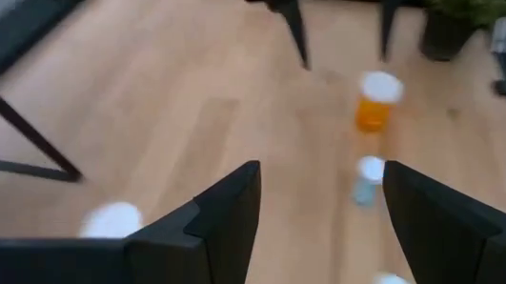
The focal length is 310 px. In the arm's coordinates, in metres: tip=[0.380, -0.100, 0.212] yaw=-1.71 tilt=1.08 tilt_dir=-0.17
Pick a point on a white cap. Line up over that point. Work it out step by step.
White cap: at (381, 86)
Where the gripper would land: below the picture
Offset right in the picture ≈ 0.099 m
Offset up in the picture ≈ 0.205 m
Picture right, in the arm's axes = (cos(yaw), sin(yaw)) = (cos(-1.71), sin(-1.71)) = (-0.139, -0.990)
Picture up, in the arm's axes = (-sin(yaw), cos(yaw)) = (0.990, -0.139)
Move = offset right × picture right + offset up × picture up = 0.099 × (-0.139, -0.990) + 0.205 × (0.990, -0.139) = (0.189, -0.127) m
New position = tip + move = (0.380, -0.100) + (0.189, -0.127) = (0.569, -0.227) m
Distance to move = √(0.189² + (-0.127)²) = 0.228 m
Lined up before the move (within 0.02 m)? 0.228 ≥ 0.02, so no
